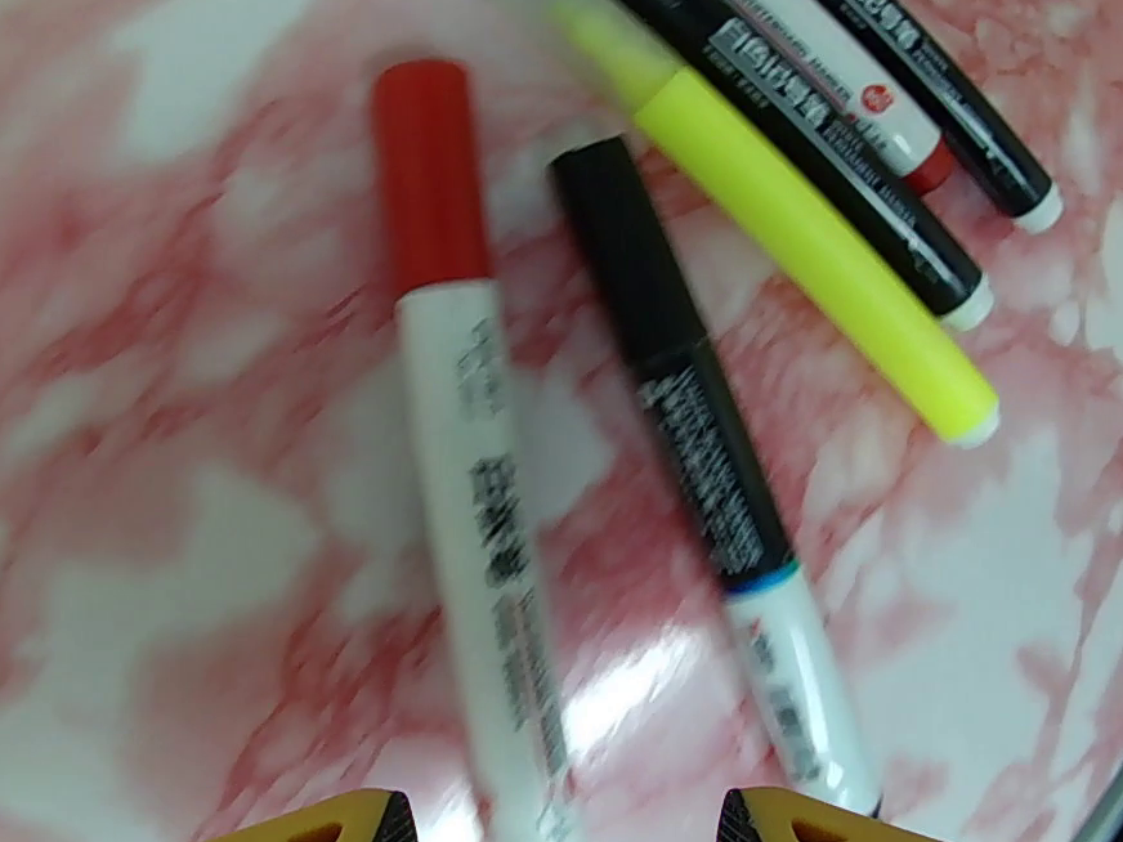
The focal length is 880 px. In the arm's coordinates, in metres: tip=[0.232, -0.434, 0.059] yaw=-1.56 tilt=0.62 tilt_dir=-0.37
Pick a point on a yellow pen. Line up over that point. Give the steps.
Yellow pen: at (795, 238)
Where the gripper would land: (438, 696)
Offset right in the picture ~ 0.063 m
Offset up in the picture ~ 0.081 m
Picture right, in the arm's axes = (cos(yaw), sin(yaw)) = (cos(-1.56), sin(-1.56)) = (0.011, -1.000)
Picture up, in the arm's axes = (-sin(yaw), cos(yaw)) = (1.000, 0.011)
Move = offset right * picture right + offset up * picture up = 0.063 * (0.011, -1.000) + 0.081 * (1.000, 0.011) = (0.082, -0.062) m
New position = tip + move = (0.232, -0.434) + (0.082, -0.062) = (0.314, -0.496) m
Distance to move = sqrt(0.082**2 + (-0.062)**2) = 0.103 m
Lined up before moving (within 0.02 m)? 0.103 >= 0.02, so no
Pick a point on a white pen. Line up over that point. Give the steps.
White pen: at (479, 533)
Where the gripper would land: (438, 696)
Offset right in the picture ~ 0.003 m
Offset up in the picture ~ 0.029 m
Picture right, in the arm's axes = (cos(yaw), sin(yaw)) = (cos(-1.56), sin(-1.56)) = (0.011, -1.000)
Picture up, in the arm's axes = (-sin(yaw), cos(yaw)) = (1.000, 0.011)
Move = offset right * picture right + offset up * picture up = 0.003 * (0.011, -1.000) + 0.029 * (1.000, 0.011) = (0.029, -0.003) m
New position = tip + move = (0.232, -0.434) + (0.029, -0.003) = (0.261, -0.437) m
Distance to move = sqrt(0.029**2 + (-0.003)**2) = 0.029 m
Lined up before moving (within 0.02 m)? 0.029 >= 0.02, so no
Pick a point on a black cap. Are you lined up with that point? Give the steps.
Black cap: at (621, 249)
Where the gripper would land: (438, 696)
Offset right in the picture ~ 0.028 m
Offset up in the picture ~ 0.076 m
Picture right, in the arm's axes = (cos(yaw), sin(yaw)) = (cos(-1.56), sin(-1.56)) = (0.011, -1.000)
Picture up, in the arm's axes = (-sin(yaw), cos(yaw)) = (1.000, 0.011)
Move = offset right * picture right + offset up * picture up = 0.028 * (0.011, -1.000) + 0.076 * (1.000, 0.011) = (0.076, -0.027) m
New position = tip + move = (0.232, -0.434) + (0.076, -0.027) = (0.308, -0.461) m
Distance to move = sqrt(0.076**2 + (-0.027)**2) = 0.081 m
Lined up (within 0.02 m)? 0.081 >= 0.02, so no
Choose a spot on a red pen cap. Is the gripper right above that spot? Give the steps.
Red pen cap: at (425, 171)
Where the gripper would land: (438, 696)
Offset right in the picture ~ -0.006 m
Offset up in the picture ~ 0.085 m
Picture right, in the arm's axes = (cos(yaw), sin(yaw)) = (cos(-1.56), sin(-1.56)) = (0.011, -1.000)
Picture up, in the arm's axes = (-sin(yaw), cos(yaw)) = (1.000, 0.011)
Move = offset right * picture right + offset up * picture up = -0.006 * (0.011, -1.000) + 0.085 * (1.000, 0.011) = (0.085, 0.007) m
New position = tip + move = (0.232, -0.434) + (0.085, 0.007) = (0.317, -0.427) m
Distance to move = sqrt(0.085**2 + 0.007**2) = 0.085 m
Lined up (within 0.02 m)? 0.085 >= 0.02, so no
